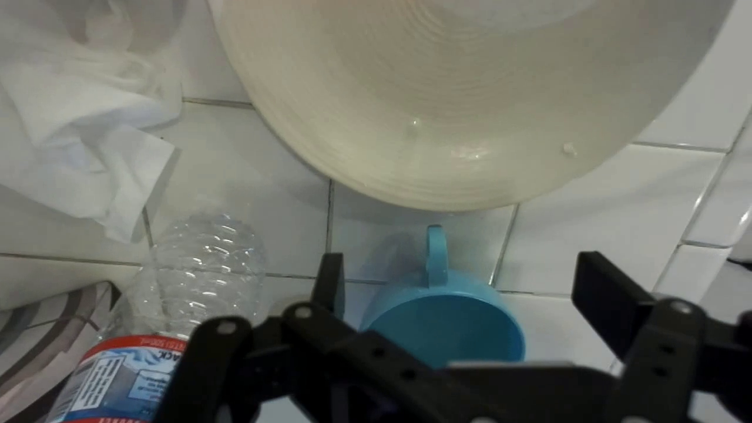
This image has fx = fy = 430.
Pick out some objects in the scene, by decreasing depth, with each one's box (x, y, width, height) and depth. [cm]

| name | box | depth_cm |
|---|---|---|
| blue cup | [361, 226, 164, 142] | 28.9 |
| striped cloth | [0, 282, 120, 141] | 25.1 |
| clear plastic bottle | [46, 214, 220, 209] | 22.0 |
| beige bowl | [213, 0, 519, 211] | 21.9 |
| white paper towel | [0, 0, 182, 242] | 19.4 |

